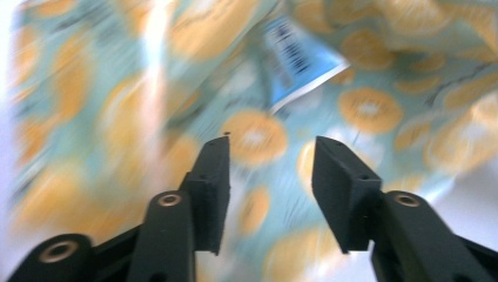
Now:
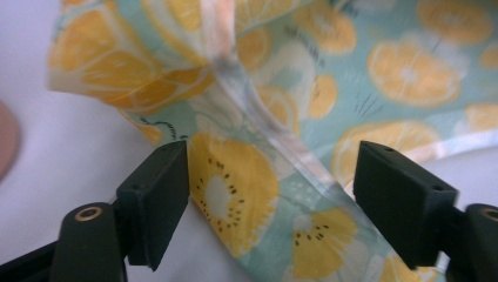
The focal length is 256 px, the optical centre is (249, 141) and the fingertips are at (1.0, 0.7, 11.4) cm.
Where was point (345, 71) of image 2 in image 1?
[279, 175]
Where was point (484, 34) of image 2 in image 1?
[396, 119]
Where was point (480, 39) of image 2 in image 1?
[393, 124]
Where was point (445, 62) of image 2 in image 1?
[365, 153]
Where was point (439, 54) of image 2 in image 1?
[359, 146]
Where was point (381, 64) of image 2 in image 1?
[309, 163]
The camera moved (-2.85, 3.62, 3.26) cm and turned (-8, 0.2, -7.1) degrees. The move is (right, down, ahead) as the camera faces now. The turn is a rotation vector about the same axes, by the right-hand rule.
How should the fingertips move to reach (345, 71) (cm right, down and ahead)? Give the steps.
Same point in image 1: (279, 175)
Lens distortion: small
Corrected for the turn = (279, 175) rotated by (8, -0.2, 7.1) degrees = (276, 142)
Disparity in y = 142 − 71 = 71 px
Pixels from centre = 142 − 141 = 1 px
Depth = (focal length × move down − pixels from centre × move ahead) / disparity = (256 × 3.62 − 1 × 3.26) / 71 = (926.72 − 3.26) / 71 = 923.46 / 71 = 13.0 cm
Right of the camera = (x − centre x) × depth / focal length = (345 − 249) × 13.0 / 256 = 4.9 cm
Down from the camera = (y − centre y) × depth / focal length = (71 − 141) × 13.0 / 256 = -3.6 cm
Offset = (right, down, depth) − fingertips = (4.9, -3.6, 13.0) − (1.0, 0.7, 11.4) = (3.9, -4.3, 1.6) cm
Between the fingers? no
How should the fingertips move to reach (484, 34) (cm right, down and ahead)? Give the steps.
Same point in image 1: (396, 119)
Lens distortion: small
Corrected for the turn = (396, 119) rotated by (8, -0.2, 7.1) degrees = (401, 101)
Disparity in x = 401 − 484 = -83 px
Pixels from centre = 401 − 249 = 152 px
Depth = (focal length × move right − pixels from centre × move ahead) / disparity = (256 × (-2.85) − 152 × 3.26) / (-83) = (-729.6 − 495.52) / (-83) = -1225.12 / (-83) = 14.8 cm
Right of the camera = (x − centre x) × depth / focal length = (484 − 249) × 14.8 / 256 = 13.6 cm
Down from the camera = (y − centre y) × depth / focal length = (34 − 141) × 14.8 / 256 = -6.2 cm
Offset = (right, down, depth) − fingertips = (13.6, -6.2, 14.8) − (1.0, 0.7, 11.4) = (12.6, -6.9, 3.4) cm
Between the fingers? no
